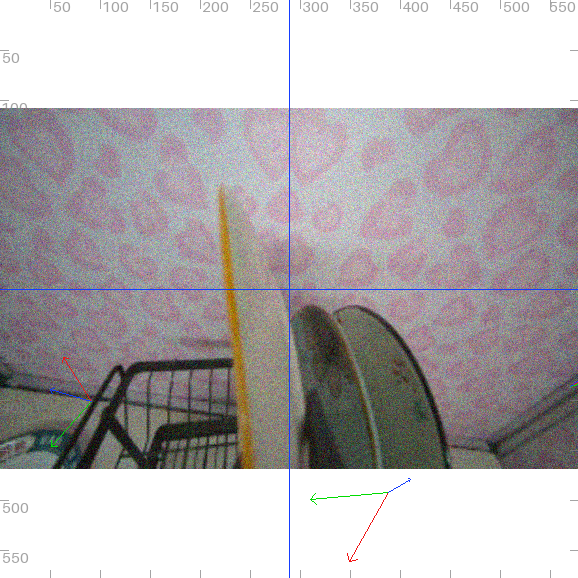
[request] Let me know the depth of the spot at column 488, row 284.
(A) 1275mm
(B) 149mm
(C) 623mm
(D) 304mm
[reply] (D) 304mm
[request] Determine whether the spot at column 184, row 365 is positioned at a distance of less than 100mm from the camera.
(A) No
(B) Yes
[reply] (A) No
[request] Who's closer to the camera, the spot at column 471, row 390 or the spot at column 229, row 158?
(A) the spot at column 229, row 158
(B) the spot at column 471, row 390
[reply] (A) the spot at column 229, row 158
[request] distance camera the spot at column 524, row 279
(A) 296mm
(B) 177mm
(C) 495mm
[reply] (A) 296mm
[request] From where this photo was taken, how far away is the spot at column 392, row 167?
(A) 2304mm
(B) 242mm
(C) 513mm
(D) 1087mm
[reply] (B) 242mm
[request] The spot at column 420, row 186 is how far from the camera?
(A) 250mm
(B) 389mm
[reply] (A) 250mm
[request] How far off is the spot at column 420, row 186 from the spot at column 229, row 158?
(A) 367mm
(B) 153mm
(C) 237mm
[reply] (C) 237mm
